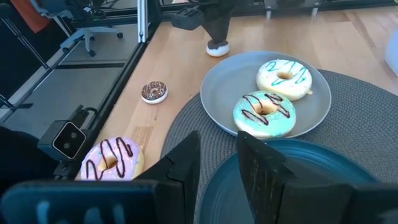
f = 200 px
The left/right gap between the gripper fingers and the dark plate at (x=323, y=161) measures 138 mm to the right.
To point right at the dark plate at (x=323, y=161), the image-frame shift for the gripper is down.
Along the tool axis, the dark plate at (x=323, y=161) sits beyond the tool tip by 107 mm.
